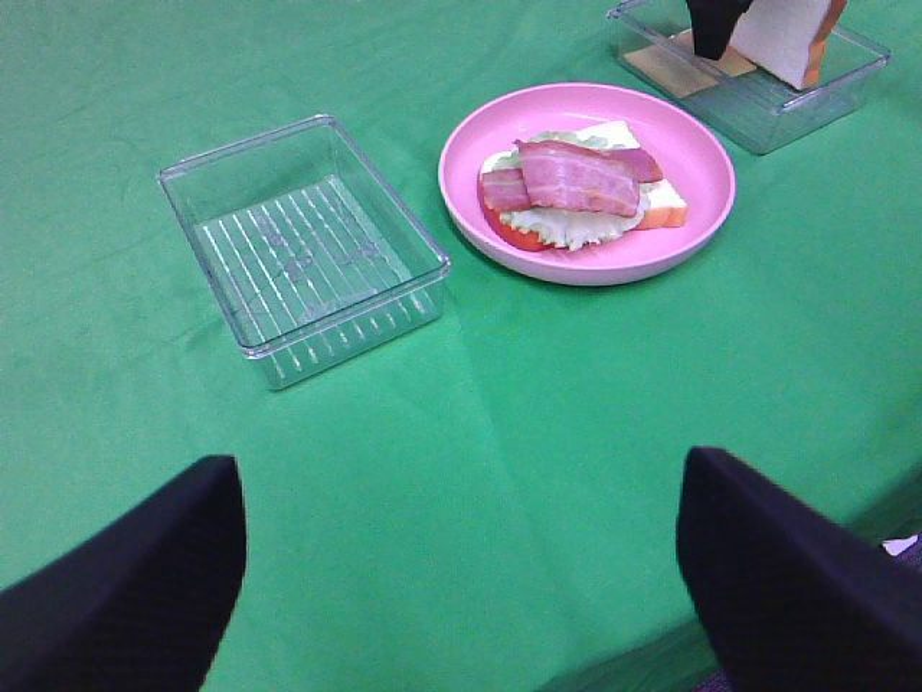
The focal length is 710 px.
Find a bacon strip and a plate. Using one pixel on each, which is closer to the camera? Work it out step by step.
Bacon strip: pixel (568, 176), depth ≈ 47.0 cm
Plate: pixel (693, 159), depth ≈ 53.8 cm
Depths: 47.0 < 53.8
Answer: bacon strip
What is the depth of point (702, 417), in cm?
41.2
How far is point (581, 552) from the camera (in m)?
0.363
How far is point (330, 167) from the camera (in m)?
0.557
